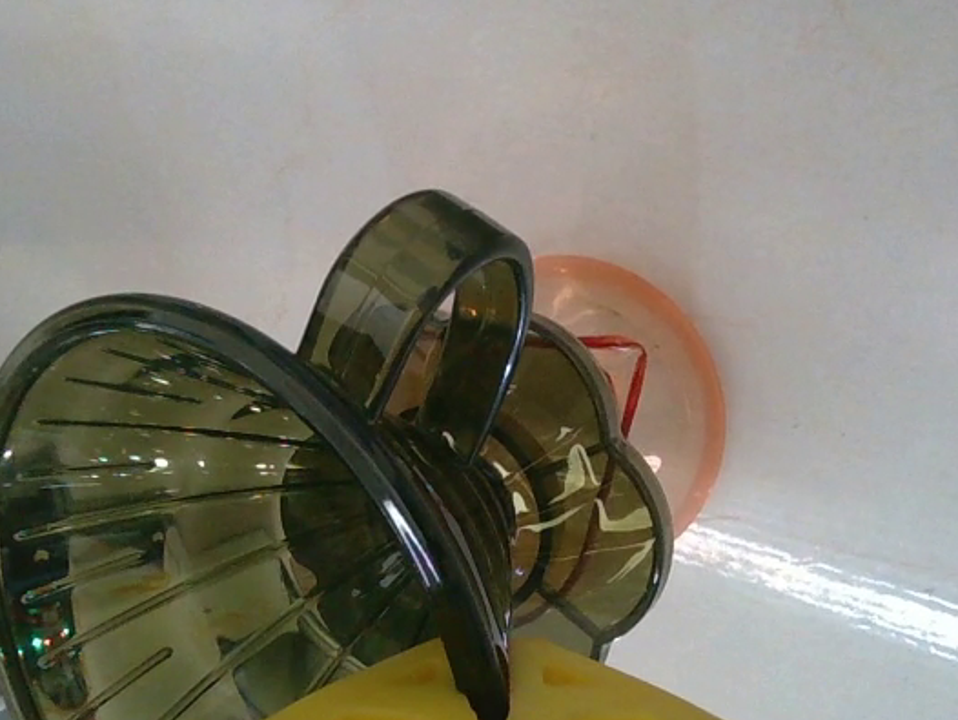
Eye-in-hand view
Looking down the gripper's axis, how far ahead of the tips is the dripper @ (183, 511)? Report lengths in millimeters. -> 44 mm from the fingertips.
How far do the fingertips need to slide left or right to match up with the dripper @ (183, 511)? Report lengths in millimeters. -> Approximately 60 mm to the left.
